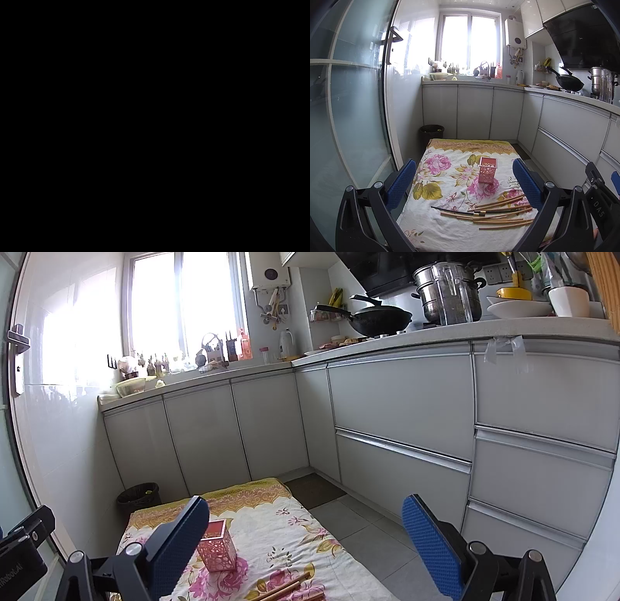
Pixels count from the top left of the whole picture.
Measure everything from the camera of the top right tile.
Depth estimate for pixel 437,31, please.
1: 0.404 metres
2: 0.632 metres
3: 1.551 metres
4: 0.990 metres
3

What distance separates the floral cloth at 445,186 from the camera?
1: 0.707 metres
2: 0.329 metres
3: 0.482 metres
3

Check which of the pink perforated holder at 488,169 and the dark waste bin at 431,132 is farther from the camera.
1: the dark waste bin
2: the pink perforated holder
1

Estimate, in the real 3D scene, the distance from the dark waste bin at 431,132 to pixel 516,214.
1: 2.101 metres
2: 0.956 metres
2

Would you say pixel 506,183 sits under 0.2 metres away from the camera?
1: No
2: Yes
1

